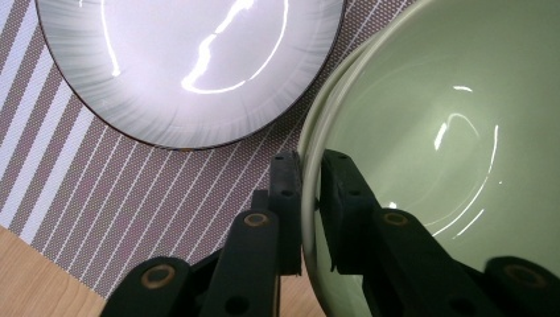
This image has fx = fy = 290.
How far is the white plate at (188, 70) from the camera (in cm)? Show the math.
Real span ≈ 15.1 cm
Opposite edges: (64, 73), (316, 73)
Span in pixels = 316 - 64 = 252 px
Depth = focal length * real span / span in pixels = 290 * 15.1 / 252 = 17.4 cm
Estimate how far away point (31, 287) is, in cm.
23.8
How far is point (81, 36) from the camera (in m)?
0.181
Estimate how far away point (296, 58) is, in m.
0.170
